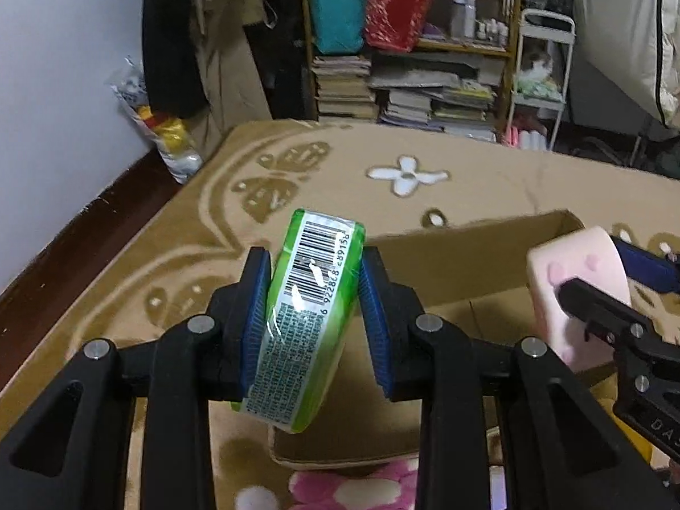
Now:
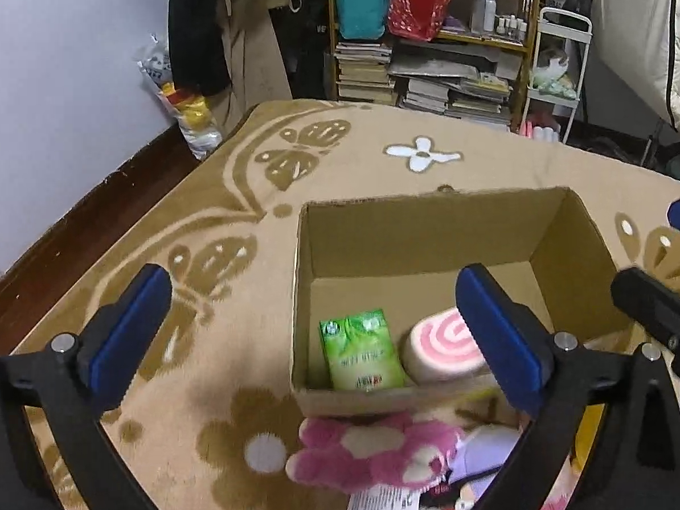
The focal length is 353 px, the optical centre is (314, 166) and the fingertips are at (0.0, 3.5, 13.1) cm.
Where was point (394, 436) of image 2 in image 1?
[390, 488]
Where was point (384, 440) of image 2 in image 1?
[379, 493]
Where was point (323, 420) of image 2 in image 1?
[314, 474]
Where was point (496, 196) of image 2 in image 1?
[490, 226]
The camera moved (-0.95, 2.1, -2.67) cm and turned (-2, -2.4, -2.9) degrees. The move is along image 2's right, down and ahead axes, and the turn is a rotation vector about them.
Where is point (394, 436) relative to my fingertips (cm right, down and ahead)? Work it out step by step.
Match in image 1: (390, 488)
Lens distortion: too large to triangulate
Estimated depth ≈ 18.4 cm
Right of the camera ≈ 5.5 cm
Down from the camera ≈ 18.4 cm
Offset = (right, down, depth) − fingertips = (5.5, 18.4, 18.4) − (0.0, 3.5, 13.1) = (5.5, 14.9, 5.3) cm
Would closing now pinch that exact spot? no
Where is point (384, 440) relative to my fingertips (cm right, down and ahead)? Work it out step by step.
Match in image 1: (379, 493)
Lens distortion: too large to triangulate
Estimated depth ≈ 18.1 cm
Right of the camera ≈ 4.8 cm
Down from the camera ≈ 18.5 cm
Offset = (right, down, depth) − fingertips = (4.8, 18.5, 18.1) − (0.0, 3.5, 13.1) = (4.8, 15.0, 5.0) cm
Would closing now pinch that exact spot? no
